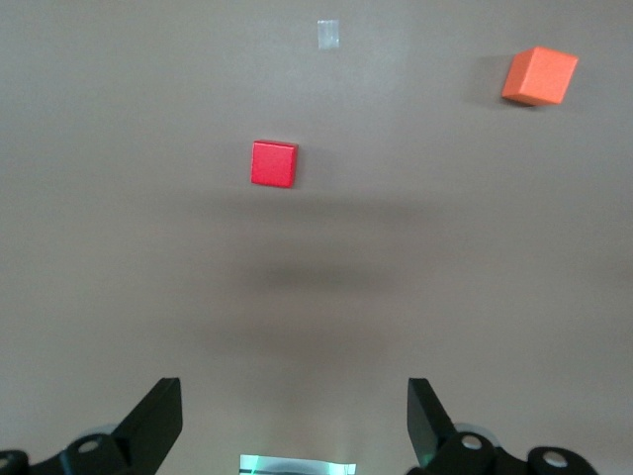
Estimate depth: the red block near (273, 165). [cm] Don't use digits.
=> forty-five centimetres
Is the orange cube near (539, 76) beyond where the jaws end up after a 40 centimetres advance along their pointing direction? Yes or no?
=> no
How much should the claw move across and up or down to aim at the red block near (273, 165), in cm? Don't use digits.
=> four centimetres left, thirteen centimetres up
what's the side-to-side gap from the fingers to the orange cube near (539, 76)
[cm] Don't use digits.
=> twenty-five centimetres right
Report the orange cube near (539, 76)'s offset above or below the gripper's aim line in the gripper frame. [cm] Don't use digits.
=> twenty-two centimetres up
